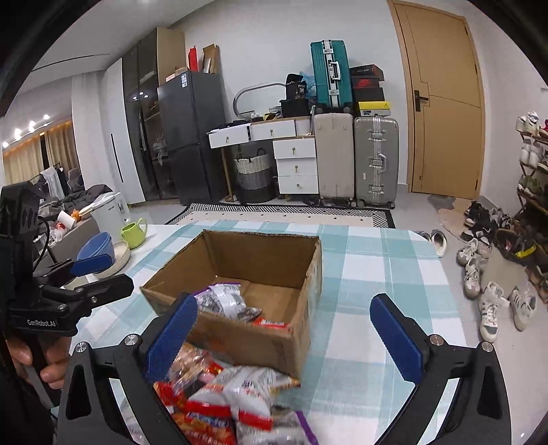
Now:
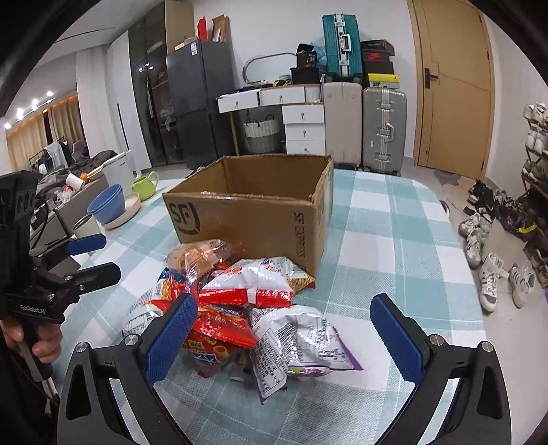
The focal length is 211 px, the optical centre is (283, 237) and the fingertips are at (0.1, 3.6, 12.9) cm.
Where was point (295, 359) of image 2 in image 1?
out of view
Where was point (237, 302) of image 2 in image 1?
[222, 416]
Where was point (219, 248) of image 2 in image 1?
[200, 358]
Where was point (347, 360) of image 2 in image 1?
out of view
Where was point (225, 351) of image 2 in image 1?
out of view
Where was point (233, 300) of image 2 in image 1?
[217, 413]
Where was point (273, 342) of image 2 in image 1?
out of view
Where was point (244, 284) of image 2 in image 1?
[226, 403]
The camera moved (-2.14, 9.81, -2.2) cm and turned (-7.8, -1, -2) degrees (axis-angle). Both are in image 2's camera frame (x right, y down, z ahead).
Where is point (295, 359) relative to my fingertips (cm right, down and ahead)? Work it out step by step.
Same point in image 1: out of view, so can't triangulate
Depth by eye ~ 14.6 cm
Right of the camera ~ 0.9 cm
Down from the camera ~ 9.6 cm
From the fingertips = (right, down, depth) - fingertips = (0.9, 9.6, 14.6) - (0.1, 3.6, 12.9) = (0.8, 6.0, 1.7) cm
Between the fingers? no
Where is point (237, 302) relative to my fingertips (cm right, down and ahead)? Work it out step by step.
Same point in image 1: (222, 416)
Lens distortion: too large to triangulate
Depth by eye ~ 19.9 cm
Right of the camera ~ -4.6 cm
Down from the camera ~ 6.5 cm
From the fingertips = (right, down, depth) - fingertips = (-4.6, 6.5, 19.9) - (0.1, 3.6, 12.9) = (-4.7, 2.9, 7.0) cm
Between the fingers? no
